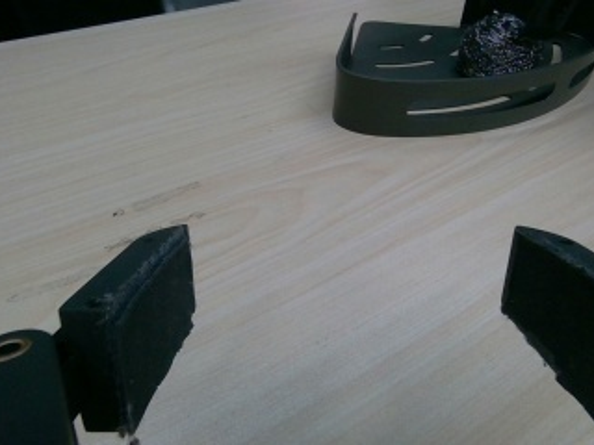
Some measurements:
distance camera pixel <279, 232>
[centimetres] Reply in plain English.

Looking through the camera, pixel <279, 232> is about 21.8 centimetres away.

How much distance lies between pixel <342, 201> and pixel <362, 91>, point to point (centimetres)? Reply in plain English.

As the crow flies, pixel <342, 201> to pixel <362, 91> is 8.2 centimetres.

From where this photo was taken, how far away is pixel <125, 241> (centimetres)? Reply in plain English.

The z-distance from the camera to pixel <125, 241> is 21.7 centimetres.

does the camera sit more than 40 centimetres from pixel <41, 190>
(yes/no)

no

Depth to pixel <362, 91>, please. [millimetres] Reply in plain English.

The z-distance from the camera to pixel <362, 91> is 263 millimetres.

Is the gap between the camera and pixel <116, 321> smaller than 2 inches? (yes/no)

no

